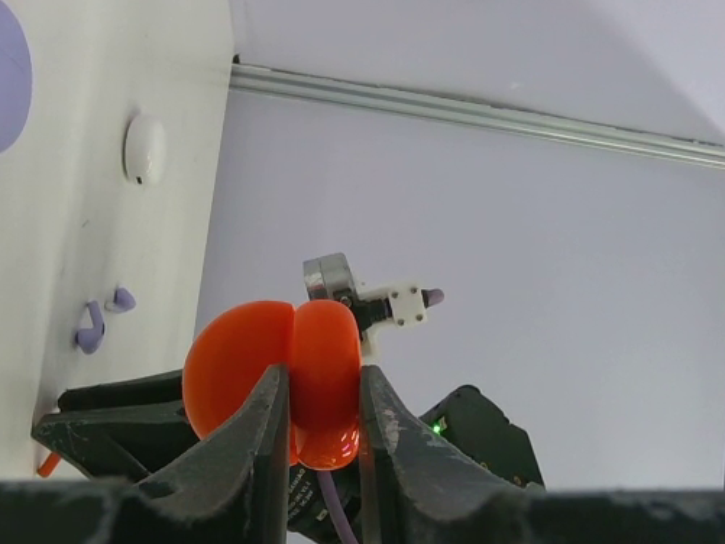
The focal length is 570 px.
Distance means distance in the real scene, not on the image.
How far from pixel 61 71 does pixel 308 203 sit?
0.653 meters

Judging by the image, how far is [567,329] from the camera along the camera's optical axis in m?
0.950

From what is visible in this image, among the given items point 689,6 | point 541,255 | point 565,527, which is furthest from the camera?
point 541,255

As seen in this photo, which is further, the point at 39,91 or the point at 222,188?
the point at 222,188

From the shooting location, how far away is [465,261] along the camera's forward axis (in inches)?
36.86

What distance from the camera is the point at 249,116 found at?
0.910m

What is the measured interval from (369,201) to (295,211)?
121 millimetres

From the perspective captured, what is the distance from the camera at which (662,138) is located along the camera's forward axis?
1004 millimetres

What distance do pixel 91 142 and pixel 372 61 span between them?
629 millimetres

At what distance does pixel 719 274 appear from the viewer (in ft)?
3.309

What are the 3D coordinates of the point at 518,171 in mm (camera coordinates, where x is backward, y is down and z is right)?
(-970, -168, 261)

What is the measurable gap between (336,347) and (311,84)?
33.06 inches

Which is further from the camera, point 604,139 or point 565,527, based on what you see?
point 604,139

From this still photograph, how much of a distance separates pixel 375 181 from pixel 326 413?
0.812 m

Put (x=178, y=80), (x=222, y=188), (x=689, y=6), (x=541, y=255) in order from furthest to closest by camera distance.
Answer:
(x=541, y=255), (x=222, y=188), (x=689, y=6), (x=178, y=80)

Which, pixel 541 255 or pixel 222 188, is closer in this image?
pixel 222 188

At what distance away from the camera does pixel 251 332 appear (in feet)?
0.513

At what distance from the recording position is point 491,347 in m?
0.925

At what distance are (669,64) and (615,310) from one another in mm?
385

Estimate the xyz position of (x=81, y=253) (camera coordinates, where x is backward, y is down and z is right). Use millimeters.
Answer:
(-308, -10, -157)

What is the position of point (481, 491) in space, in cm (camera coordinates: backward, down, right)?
(-7.0, 2.7, 1.5)

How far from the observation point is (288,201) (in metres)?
0.903

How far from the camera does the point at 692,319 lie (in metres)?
0.989
